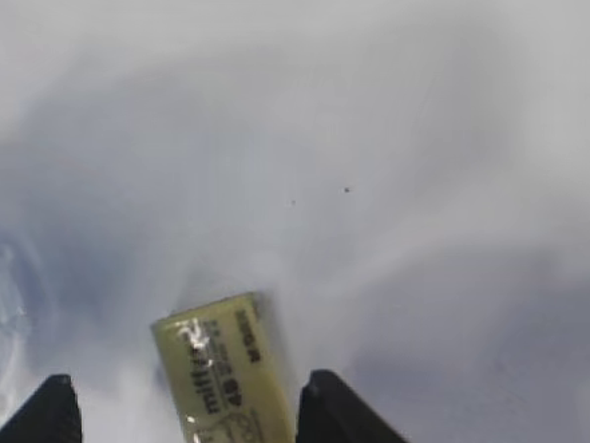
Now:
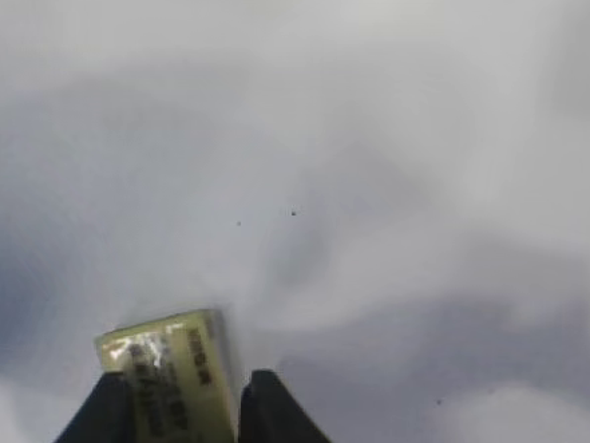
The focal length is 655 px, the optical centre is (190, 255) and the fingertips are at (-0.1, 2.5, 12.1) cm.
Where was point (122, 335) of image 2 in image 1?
[175, 320]
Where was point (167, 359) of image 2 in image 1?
[218, 340]
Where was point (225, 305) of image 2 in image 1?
[274, 287]
